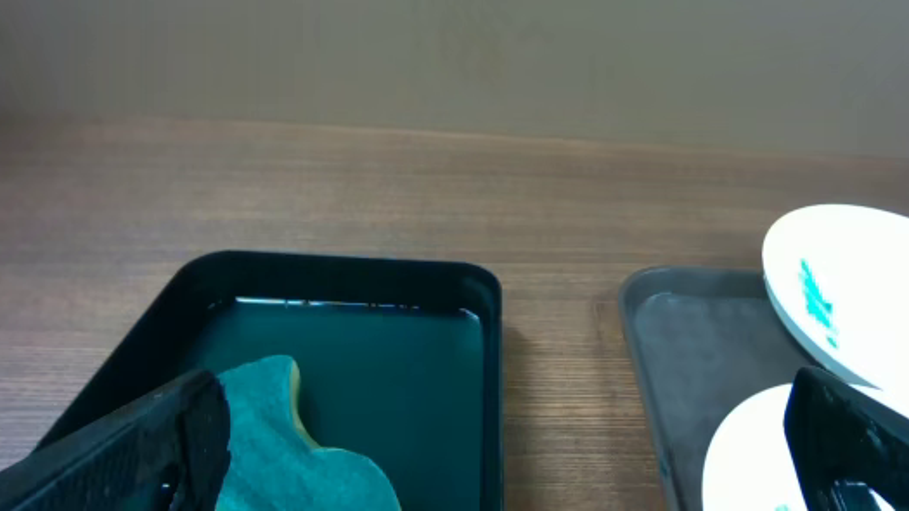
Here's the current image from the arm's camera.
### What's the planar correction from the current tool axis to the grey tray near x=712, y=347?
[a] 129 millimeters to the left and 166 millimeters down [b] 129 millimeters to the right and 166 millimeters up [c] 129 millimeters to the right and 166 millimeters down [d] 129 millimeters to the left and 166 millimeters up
c

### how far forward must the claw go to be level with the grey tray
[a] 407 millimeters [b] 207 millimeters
b

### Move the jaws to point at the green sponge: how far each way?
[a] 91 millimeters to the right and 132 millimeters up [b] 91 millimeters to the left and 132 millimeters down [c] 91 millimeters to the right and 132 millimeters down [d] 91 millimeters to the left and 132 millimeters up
b

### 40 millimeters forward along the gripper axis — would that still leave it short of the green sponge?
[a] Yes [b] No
a

